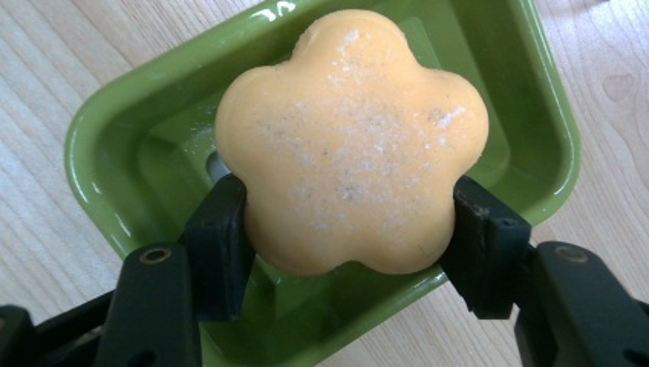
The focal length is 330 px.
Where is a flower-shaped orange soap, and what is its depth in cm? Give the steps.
Pixel: (352, 141)
Endpoints: (216, 142), (485, 142)
Apparent span = 485 - 216 = 269 px
Real span ≈ 5.3 cm
Depth = focal length * real span / apparent span = 330 * 5.3 / 269 = 6.5 cm
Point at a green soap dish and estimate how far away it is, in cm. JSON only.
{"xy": [121, 144], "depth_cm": 8.4}
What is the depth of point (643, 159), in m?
0.148
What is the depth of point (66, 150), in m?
0.073
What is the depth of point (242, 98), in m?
0.060
